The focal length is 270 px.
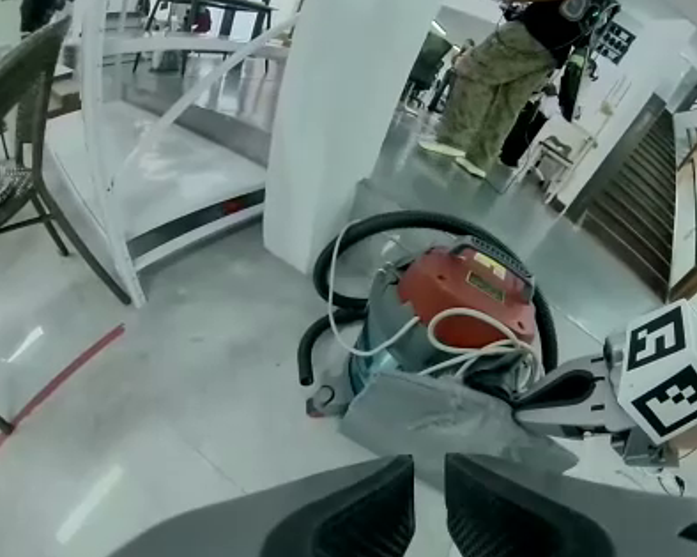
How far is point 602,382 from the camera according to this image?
0.16 metres

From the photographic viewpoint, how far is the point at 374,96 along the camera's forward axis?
2.173 ft

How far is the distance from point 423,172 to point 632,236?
7.420ft

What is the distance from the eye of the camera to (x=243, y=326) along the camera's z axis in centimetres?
70.7

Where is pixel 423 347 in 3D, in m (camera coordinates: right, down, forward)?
(0.096, 0.089, 0.330)

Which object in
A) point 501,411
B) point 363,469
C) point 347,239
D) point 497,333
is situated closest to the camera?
point 363,469

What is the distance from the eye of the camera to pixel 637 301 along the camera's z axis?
3.430 feet

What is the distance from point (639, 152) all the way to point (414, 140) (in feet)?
9.77

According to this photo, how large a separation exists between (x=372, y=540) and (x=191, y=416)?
0.60m

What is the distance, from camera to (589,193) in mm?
1637

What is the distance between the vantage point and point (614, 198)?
1.78 metres

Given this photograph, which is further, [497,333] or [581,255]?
[581,255]

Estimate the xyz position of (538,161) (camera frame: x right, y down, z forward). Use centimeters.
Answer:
(156.2, -110.3, 191.2)

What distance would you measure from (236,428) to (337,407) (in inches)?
8.66

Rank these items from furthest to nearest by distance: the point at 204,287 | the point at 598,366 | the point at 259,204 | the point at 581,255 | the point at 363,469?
the point at 581,255 > the point at 259,204 > the point at 204,287 > the point at 598,366 > the point at 363,469

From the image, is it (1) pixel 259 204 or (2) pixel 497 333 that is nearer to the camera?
(2) pixel 497 333

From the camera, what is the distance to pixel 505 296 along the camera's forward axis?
0.33 meters

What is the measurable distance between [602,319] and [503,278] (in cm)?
77.8

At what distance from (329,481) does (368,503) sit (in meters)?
0.01

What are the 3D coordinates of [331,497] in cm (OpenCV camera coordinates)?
(-0.9, 6.2, 6.3)

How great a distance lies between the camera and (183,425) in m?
0.49

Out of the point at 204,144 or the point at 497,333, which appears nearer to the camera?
the point at 497,333

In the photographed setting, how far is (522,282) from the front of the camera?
1.114ft
